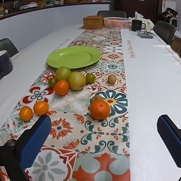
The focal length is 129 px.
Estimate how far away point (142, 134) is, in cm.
22.9
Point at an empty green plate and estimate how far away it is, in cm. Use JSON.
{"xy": [74, 57], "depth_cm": 52.1}
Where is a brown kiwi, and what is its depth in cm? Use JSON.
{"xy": [96, 98], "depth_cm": 28.5}
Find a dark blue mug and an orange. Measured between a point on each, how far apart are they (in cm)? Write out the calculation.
Dark blue mug: pixel (2, 63), depth ≈ 38.2 cm
Orange: pixel (100, 110), depth ≈ 24.7 cm
Difference in the image plane ≈ 40.7 cm
Depth difference = 38.2 − 24.7 = 13.5 cm
Straight-line distance = √(difference in the image plane² + depth difference²) = √(40.7² + 13.5²) = 42.9 cm
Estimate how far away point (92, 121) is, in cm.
25.8
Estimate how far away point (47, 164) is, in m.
0.168
